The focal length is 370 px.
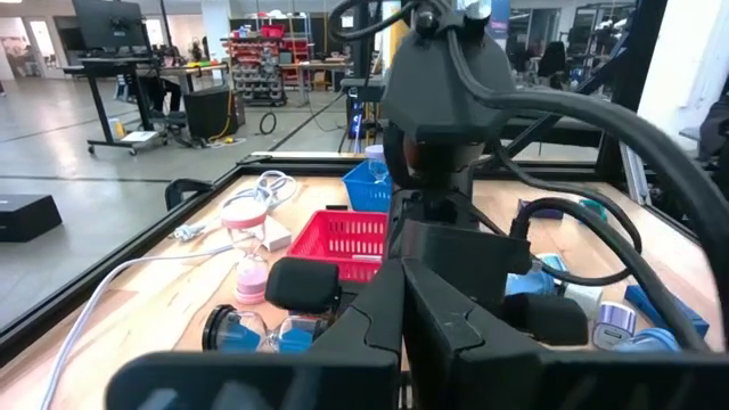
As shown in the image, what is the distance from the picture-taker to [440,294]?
0.080m

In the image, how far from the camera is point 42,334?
0.343 m

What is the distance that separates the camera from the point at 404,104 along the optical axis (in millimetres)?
182

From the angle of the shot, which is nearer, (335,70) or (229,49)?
(229,49)

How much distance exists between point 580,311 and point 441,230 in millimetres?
107

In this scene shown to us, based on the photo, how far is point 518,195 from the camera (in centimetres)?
64.5

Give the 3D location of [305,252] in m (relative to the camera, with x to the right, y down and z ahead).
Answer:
(-0.068, 0.048, 0.407)

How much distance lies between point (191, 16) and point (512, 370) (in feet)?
18.906

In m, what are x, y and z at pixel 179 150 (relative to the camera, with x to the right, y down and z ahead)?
(-2.093, -0.640, 4.074)

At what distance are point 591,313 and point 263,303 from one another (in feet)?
1.065

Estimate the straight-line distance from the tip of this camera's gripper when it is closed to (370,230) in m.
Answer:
0.346

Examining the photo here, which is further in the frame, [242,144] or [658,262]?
[242,144]

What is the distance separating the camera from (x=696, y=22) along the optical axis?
2.969 meters

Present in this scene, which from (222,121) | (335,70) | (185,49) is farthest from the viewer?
(335,70)

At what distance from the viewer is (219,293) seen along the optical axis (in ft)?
1.319

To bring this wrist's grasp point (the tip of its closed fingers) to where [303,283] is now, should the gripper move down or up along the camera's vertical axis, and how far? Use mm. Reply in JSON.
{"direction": "down", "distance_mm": 23}

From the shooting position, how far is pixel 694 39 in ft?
9.852

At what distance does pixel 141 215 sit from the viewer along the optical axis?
8.538 feet

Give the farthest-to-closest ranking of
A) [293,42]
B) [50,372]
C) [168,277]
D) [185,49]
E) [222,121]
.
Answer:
[293,42] → [185,49] → [222,121] → [168,277] → [50,372]

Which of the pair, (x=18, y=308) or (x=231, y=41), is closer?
(x=18, y=308)

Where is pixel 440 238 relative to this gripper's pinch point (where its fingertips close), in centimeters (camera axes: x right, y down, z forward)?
(2.4, -0.5, 6.3)

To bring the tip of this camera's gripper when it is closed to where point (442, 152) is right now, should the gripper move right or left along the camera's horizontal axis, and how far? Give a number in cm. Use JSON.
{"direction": "right", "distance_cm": 3.1}

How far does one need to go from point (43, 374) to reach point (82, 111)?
6.420 m

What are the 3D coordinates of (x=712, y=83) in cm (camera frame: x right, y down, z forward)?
(280.6, -101.7, 297.7)

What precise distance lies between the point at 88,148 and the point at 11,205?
221.4 centimetres

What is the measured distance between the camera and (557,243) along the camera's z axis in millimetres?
493

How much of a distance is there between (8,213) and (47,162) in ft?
6.510
